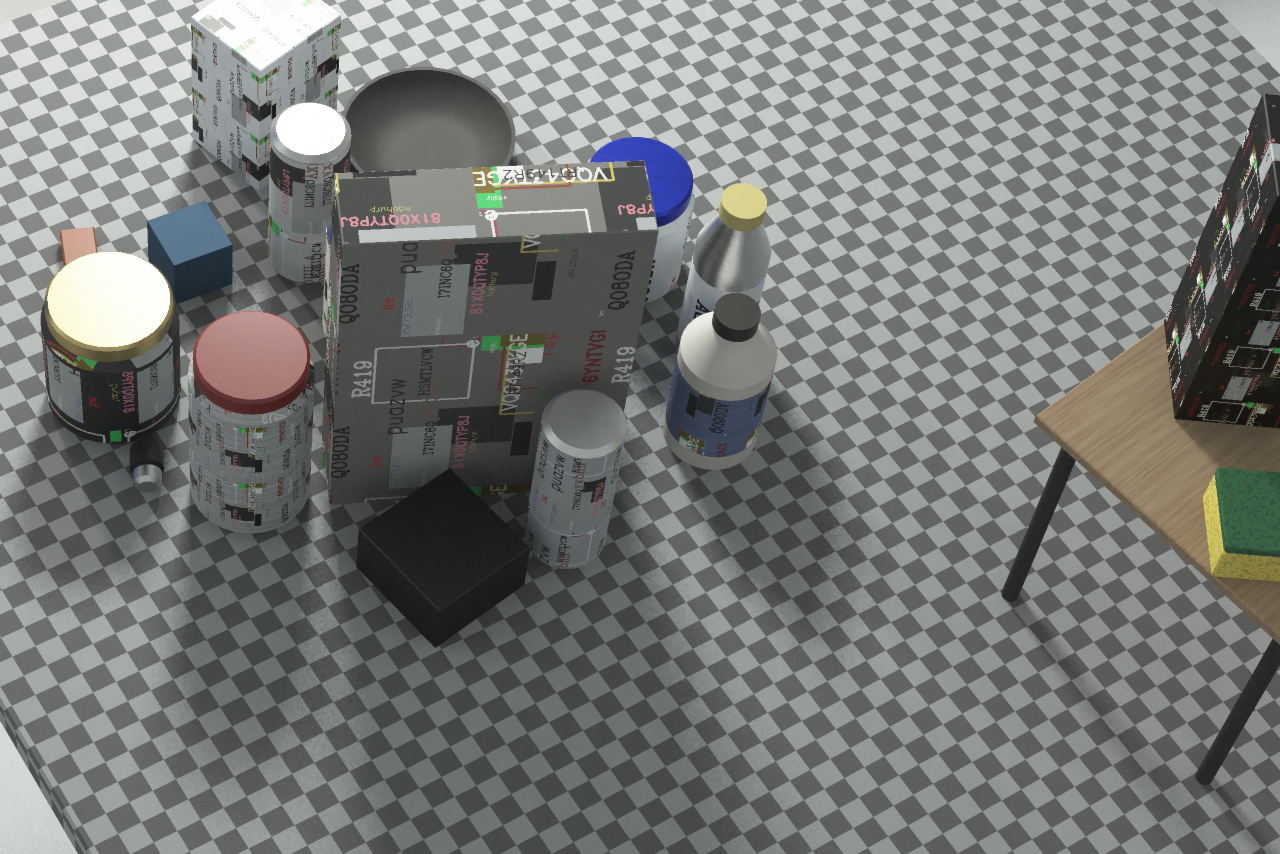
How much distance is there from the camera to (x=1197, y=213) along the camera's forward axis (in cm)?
209.3

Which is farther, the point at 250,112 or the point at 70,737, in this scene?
the point at 250,112

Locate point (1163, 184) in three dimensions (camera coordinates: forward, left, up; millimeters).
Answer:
(2106, -388, 180)

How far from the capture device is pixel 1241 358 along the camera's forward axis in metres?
1.68

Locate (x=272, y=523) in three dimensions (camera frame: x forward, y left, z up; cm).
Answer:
(182.6, 23.6, -6.2)

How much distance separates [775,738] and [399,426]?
1.011 feet

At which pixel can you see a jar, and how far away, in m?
(250,421), 1.731 m

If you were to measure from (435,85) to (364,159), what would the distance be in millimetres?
84

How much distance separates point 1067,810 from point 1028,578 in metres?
0.17

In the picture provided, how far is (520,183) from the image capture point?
1.68 meters

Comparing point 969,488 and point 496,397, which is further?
point 969,488

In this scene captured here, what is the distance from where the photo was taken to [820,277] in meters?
2.02

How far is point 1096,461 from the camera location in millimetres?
1706

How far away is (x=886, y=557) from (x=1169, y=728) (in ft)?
0.70

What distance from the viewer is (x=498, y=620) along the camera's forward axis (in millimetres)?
1820

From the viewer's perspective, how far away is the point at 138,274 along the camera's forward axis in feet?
5.96

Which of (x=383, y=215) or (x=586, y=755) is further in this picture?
(x=586, y=755)

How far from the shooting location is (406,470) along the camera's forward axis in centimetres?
183.6
